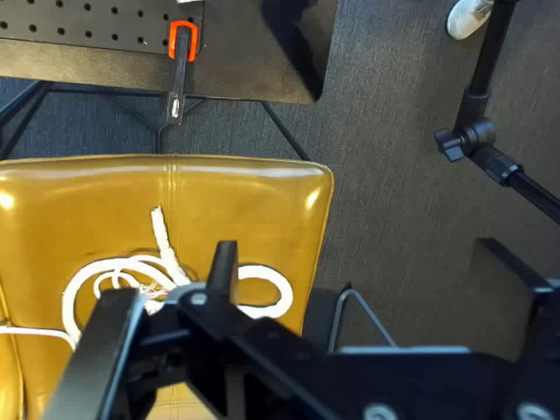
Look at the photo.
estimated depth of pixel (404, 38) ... 137.1 centimetres.
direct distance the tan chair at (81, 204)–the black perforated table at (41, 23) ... 21.1 centimetres.
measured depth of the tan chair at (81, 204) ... 54.2 centimetres.
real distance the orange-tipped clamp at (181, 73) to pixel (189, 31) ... 4.5 centimetres.
